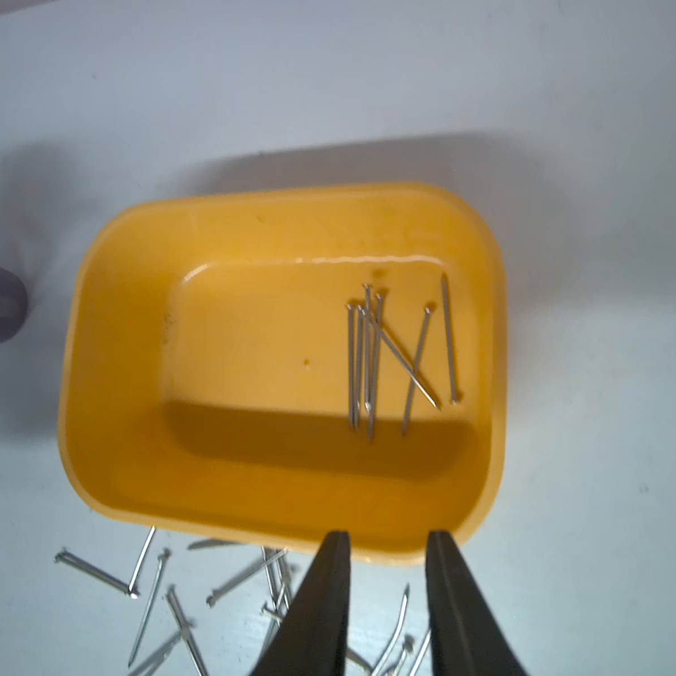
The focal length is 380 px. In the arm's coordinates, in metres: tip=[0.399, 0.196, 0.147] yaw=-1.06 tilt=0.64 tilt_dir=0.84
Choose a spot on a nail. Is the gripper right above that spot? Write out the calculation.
Nail: at (427, 308)
Spot straight below the gripper: (440, 459)
Error right in the image ≈ -0.007 m
Error up in the image ≈ 0.084 m
Image right, in the arm's axes = (cos(yaw), sin(yaw)) = (cos(-1.06), sin(-1.06)) = (0.489, -0.872)
Image up, in the arm's axes = (-sin(yaw), cos(yaw)) = (0.872, 0.489)
Move = error right × image right + error up × image up = -0.007 × (0.489, -0.872) + 0.084 × (0.872, 0.489) = (0.070, 0.047) m
New position = tip + move = (0.399, 0.196) + (0.070, 0.047) = (0.469, 0.243) m
Distance to move = √(0.070² + 0.047²) = 0.084 m
Lined up (within 0.02 m)? 0.084 ≥ 0.02, so no
